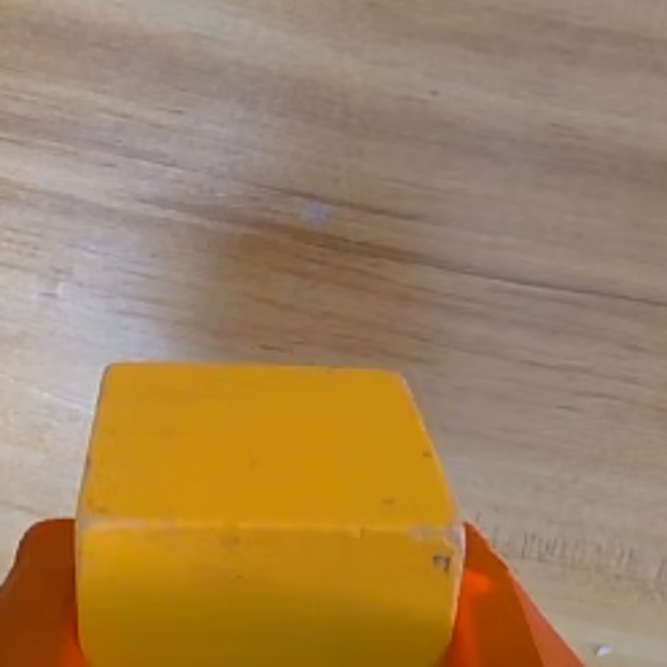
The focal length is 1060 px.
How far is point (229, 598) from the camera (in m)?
0.111
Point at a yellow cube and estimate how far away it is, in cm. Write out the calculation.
Location: (270, 539)
Edges: (78, 581), (454, 592)
Apparent span = √((454 − 78)² + (592 − 581)²) = 376 px
Physical span ≈ 4.0 cm
Distance = focal length × physical span ÷ apparent span = 1060 × 4.0 ÷ 376 = 11.3 cm
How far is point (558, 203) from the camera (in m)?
0.188
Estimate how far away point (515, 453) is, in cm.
20.7
